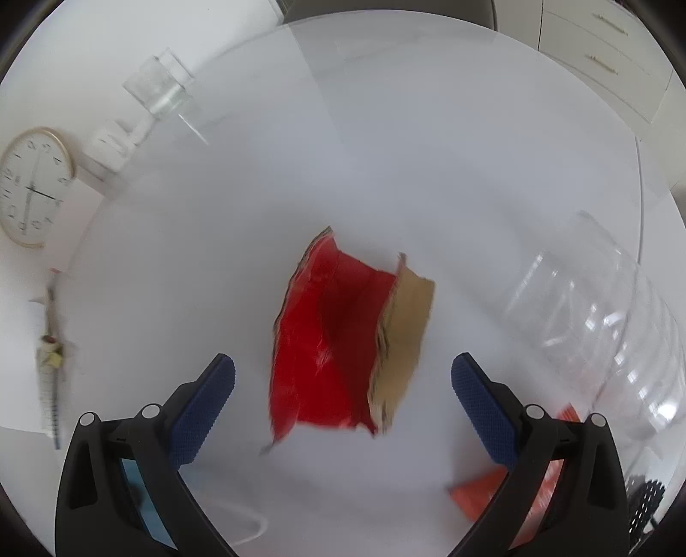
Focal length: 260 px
What's the camera's distance to pixel x=291, y=288?
roughly 0.112 m
Which is closer to the camera if you compare pixel x=237, y=321 and pixel x=139, y=285?
pixel x=237, y=321
How much distance separates the camera from pixel x=141, y=212?
roughly 0.253 m
Is pixel x=221, y=213 or pixel x=166, y=195 the nearer one?
pixel x=221, y=213
Calculate the distance from pixel x=141, y=212 to pixel x=139, y=285.
roughly 0.108 m
Say the depth of pixel x=265, y=169.
roughly 0.203 m
